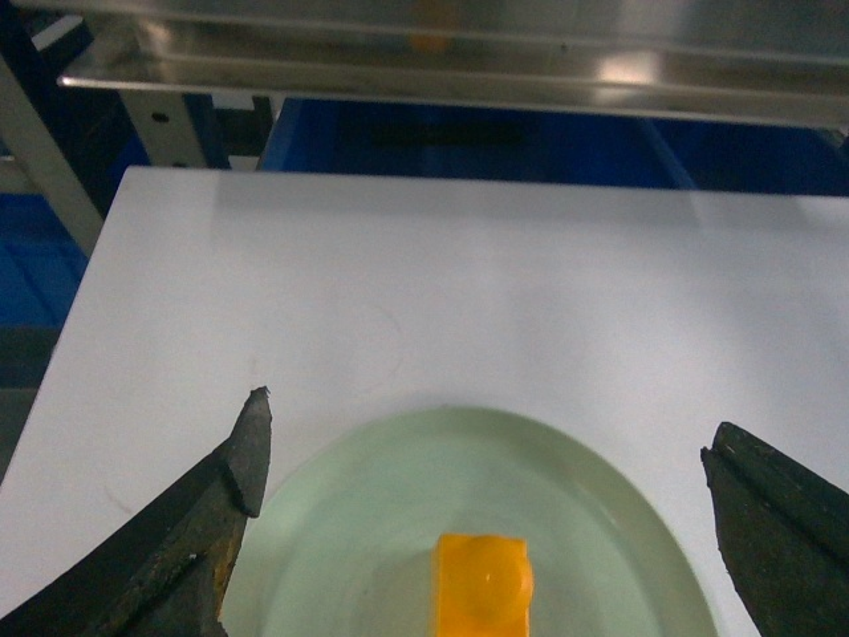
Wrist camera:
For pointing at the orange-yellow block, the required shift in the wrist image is down.
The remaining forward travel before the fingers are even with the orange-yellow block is three centimetres.
